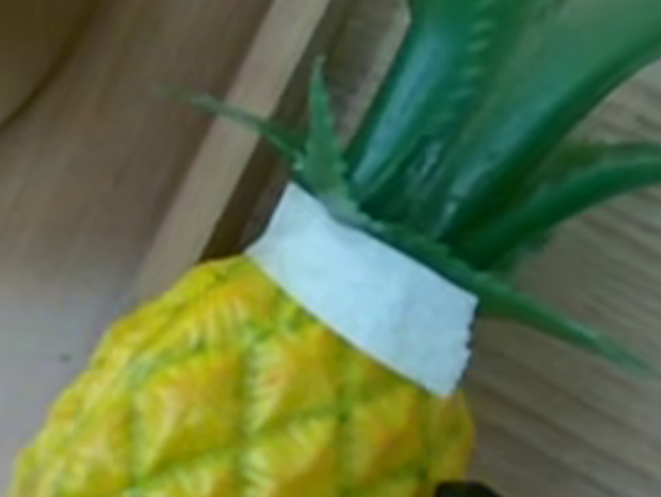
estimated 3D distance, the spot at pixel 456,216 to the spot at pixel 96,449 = 49 mm
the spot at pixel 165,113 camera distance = 178 mm
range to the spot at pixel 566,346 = 155 mm
